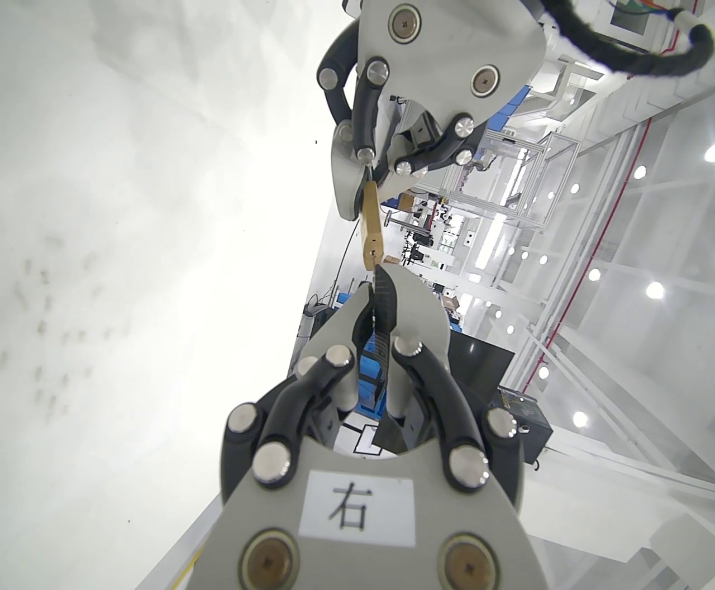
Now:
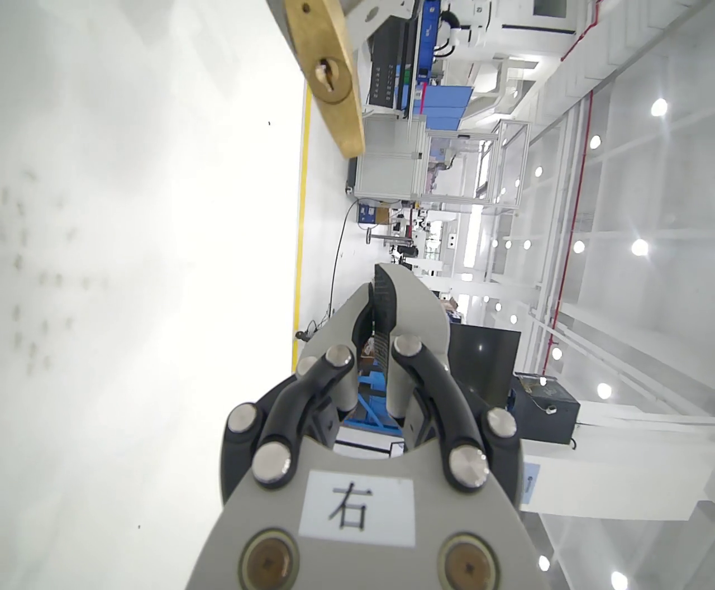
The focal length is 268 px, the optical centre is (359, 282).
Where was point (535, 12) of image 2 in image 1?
[612, 22]
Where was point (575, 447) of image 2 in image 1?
[537, 469]
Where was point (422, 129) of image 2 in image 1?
hidden
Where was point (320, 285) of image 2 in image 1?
[331, 259]
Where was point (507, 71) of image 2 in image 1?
[569, 76]
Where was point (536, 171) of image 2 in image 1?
[573, 187]
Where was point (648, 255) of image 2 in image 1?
[663, 299]
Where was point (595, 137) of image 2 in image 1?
[641, 167]
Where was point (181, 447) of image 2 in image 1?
[178, 453]
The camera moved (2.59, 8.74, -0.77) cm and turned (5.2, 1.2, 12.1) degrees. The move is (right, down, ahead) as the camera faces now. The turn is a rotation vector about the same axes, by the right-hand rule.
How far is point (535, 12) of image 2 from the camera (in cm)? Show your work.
Match in image 1: (612, 22)
Lens distortion: too large to triangulate
Depth by eye ≈ 558.9 cm
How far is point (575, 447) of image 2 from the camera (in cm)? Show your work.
Match in image 1: (537, 469)
Lens distortion: too large to triangulate
Depth by eye ≈ 281.6 cm
